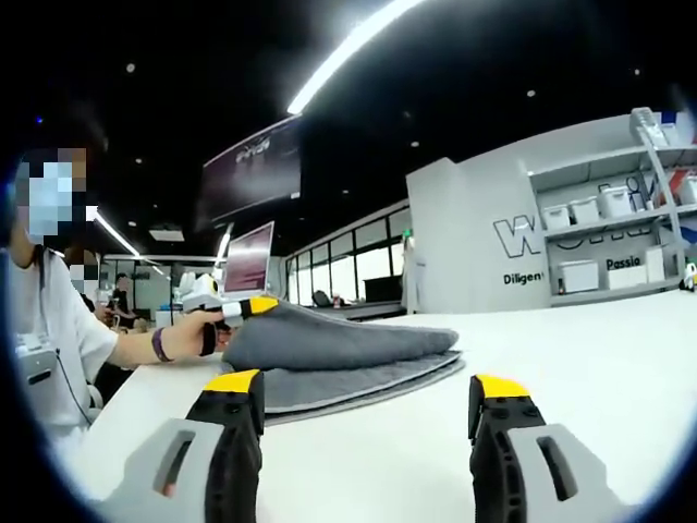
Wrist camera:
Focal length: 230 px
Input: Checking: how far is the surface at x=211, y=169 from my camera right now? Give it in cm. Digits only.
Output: 80.8
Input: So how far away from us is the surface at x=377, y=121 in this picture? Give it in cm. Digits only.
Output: 215.1
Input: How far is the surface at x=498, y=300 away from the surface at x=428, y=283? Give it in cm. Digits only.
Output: 93.3
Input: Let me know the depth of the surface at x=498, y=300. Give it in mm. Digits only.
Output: 2324
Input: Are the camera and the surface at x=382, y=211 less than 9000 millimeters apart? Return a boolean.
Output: True
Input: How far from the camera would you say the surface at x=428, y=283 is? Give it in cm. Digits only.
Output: 289.5
